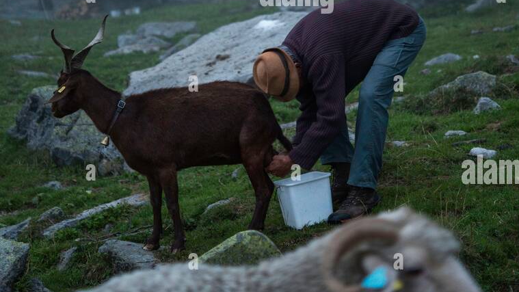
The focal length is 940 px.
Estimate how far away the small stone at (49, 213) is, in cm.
1079.7
